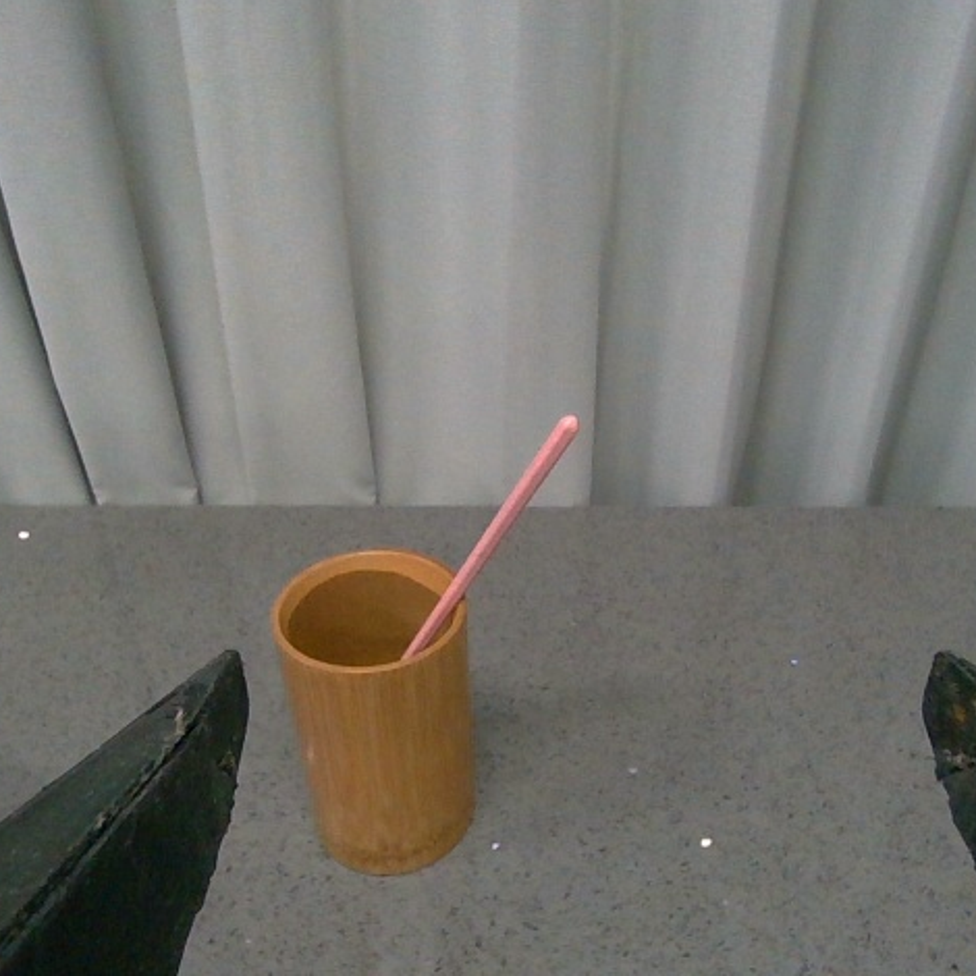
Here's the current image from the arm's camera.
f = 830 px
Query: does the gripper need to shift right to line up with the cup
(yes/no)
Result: no
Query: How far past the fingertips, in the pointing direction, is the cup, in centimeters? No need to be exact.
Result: 16 centimetres
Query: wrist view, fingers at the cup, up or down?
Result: down
